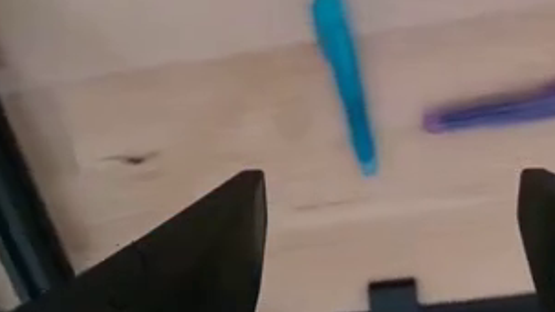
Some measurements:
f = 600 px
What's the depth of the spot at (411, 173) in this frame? 0.28 m
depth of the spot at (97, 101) 0.29 m
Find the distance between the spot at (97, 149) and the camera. 0.30 m
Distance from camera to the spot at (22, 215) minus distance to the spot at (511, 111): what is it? 0.06 m
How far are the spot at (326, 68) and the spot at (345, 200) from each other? 0.07 m
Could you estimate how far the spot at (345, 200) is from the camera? 0.29 m
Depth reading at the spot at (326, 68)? 0.26 m
